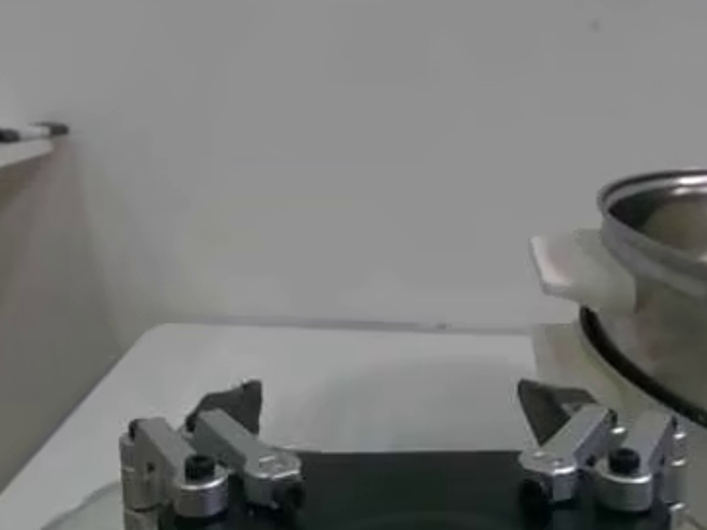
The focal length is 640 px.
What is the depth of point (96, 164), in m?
0.70
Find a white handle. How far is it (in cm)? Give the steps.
Position in the image: (583, 277)
Edges: (538, 271), (628, 271)
Apparent span = 628 - 538 = 90 px
Real span ~ 4.4 cm
Depth = focal length * real span / apparent span = 640 * 4.4 / 90 = 31.3 cm
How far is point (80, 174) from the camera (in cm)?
70.6
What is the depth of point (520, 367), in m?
0.64
